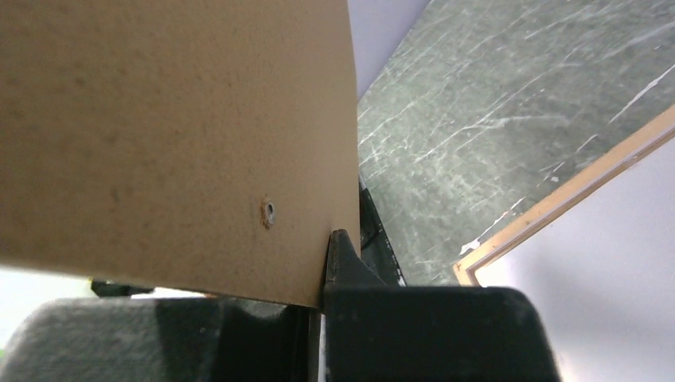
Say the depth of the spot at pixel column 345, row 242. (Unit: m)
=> 0.118 meters
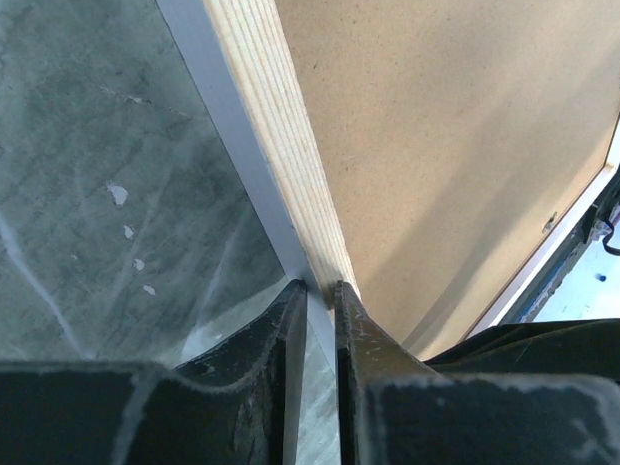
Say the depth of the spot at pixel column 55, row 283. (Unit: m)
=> 0.103 meters
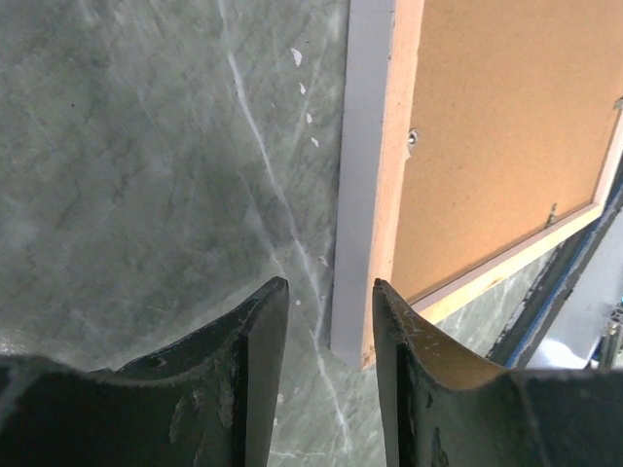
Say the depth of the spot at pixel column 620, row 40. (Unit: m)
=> 0.292 meters
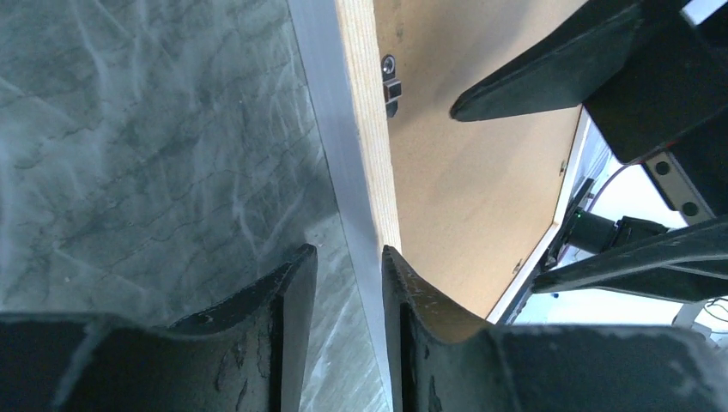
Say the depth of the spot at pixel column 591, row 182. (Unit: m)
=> 0.671 meters
